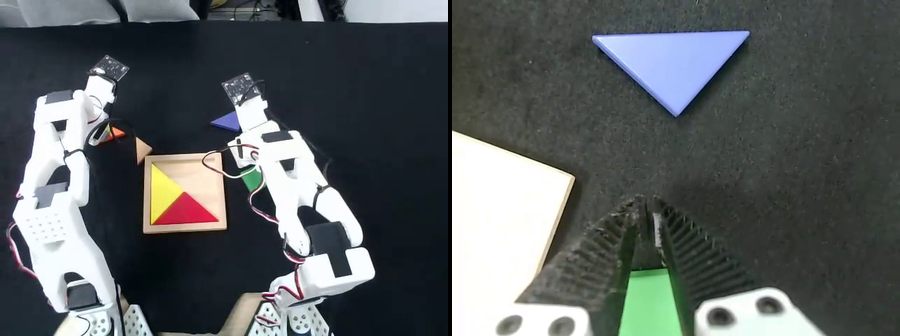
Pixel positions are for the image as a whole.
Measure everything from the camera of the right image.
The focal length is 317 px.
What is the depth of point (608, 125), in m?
0.142
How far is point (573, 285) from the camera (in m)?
0.083
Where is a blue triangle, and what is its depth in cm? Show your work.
Position in the image: (672, 63)
Edge pixels: (670, 33), (673, 115)
Size in pixels = sqrt((673 - 670)**2 + (115 - 33)**2) = 82 px
True size ~ 3.4 cm
Depth = focal length * true size / size in pixels = 317 * 3.4 / 82 = 13.1 cm
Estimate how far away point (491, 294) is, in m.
0.137
